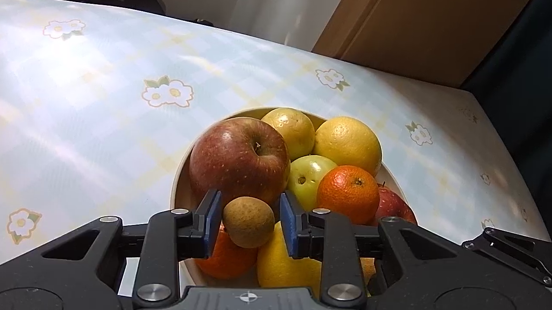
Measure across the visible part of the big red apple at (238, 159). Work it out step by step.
True size ≈ 6.2 cm
Endpoints: (189, 158), (289, 162)
Size in pixels = √((289 - 189)² + (162 - 158)²) = 100 px
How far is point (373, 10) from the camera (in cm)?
39.5
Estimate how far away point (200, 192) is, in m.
0.187
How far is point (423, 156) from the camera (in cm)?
34.6
